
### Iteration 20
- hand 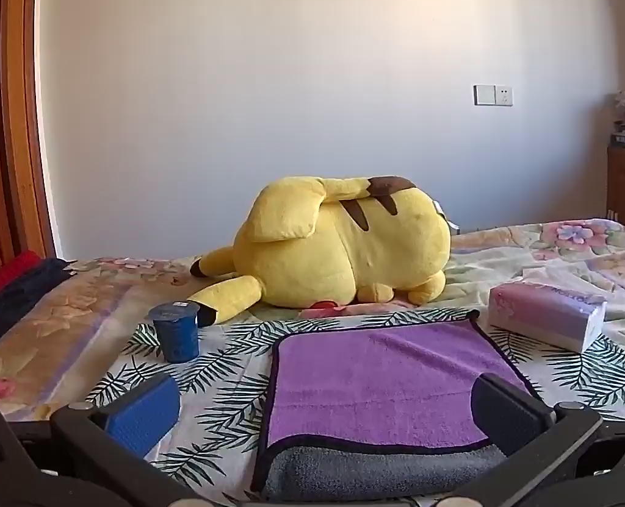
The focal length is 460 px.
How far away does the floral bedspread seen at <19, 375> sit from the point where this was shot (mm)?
517 millimeters
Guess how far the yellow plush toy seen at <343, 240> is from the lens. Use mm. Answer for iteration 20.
775 millimeters
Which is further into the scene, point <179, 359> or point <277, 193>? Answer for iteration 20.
point <277, 193>

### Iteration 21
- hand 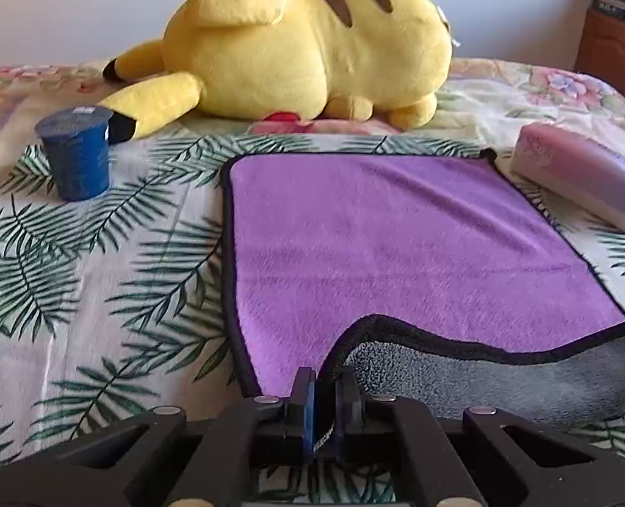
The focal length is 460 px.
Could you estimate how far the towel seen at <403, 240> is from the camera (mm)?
328 millimeters
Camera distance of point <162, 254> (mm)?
300 millimeters
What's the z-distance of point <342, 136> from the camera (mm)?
483 millimeters
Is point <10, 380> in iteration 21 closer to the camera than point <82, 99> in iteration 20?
yes
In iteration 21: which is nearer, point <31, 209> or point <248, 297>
point <248, 297>
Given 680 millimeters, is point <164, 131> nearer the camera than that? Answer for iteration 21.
yes
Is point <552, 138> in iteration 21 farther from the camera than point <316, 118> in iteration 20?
no
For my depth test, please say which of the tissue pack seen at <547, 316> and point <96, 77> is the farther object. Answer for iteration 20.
point <96, 77>
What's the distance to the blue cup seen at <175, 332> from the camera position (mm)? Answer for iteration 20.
552 millimeters
